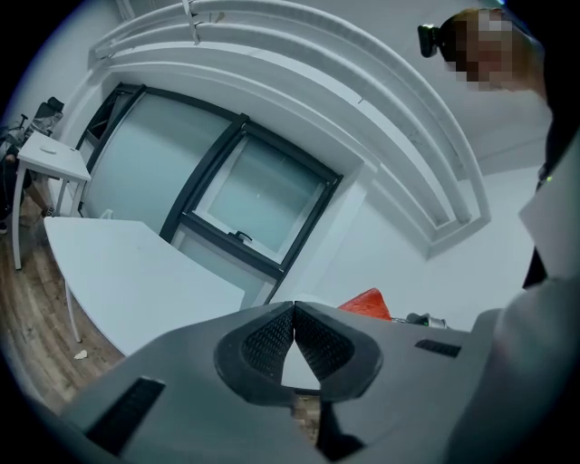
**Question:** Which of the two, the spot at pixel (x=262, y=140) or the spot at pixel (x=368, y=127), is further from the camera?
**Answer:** the spot at pixel (x=262, y=140)

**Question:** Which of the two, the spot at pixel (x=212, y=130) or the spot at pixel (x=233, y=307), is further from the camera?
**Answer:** the spot at pixel (x=212, y=130)

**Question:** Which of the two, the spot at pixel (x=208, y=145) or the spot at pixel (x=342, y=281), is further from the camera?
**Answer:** the spot at pixel (x=208, y=145)

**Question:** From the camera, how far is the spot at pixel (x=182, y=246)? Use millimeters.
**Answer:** 885 mm

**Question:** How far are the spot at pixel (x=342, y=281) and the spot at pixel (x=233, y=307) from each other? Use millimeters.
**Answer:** 601 mm

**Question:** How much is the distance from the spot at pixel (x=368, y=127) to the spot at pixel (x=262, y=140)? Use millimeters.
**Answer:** 741 mm

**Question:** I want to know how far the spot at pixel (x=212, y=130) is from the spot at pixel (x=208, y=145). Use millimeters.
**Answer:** 143 mm

